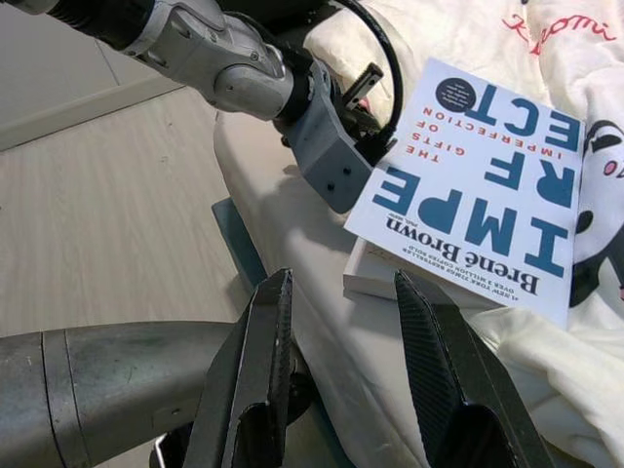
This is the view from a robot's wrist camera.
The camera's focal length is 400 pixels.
**Question:** How much extra distance from the camera does the spot at pixel (x=110, y=259) have compared with the spot at pixel (x=138, y=428)?
**Answer:** 84.7 centimetres.

**Question:** What's the depth to the spot at pixel (x=67, y=248)?
**Answer:** 120.1 centimetres.

**Question:** Compute the depth of the spot at pixel (x=496, y=133) in camera coordinates.
**Answer:** 27.0 centimetres.

**Question:** Is it the spot at pixel (x=491, y=175) or the spot at pixel (x=441, y=325) that's closer to the camera?
**Answer:** The spot at pixel (x=441, y=325).

**Question:** Would you say the spot at pixel (x=536, y=440) sits under 9.9 centimetres away from the camera? (yes/no)
**Answer:** Yes.

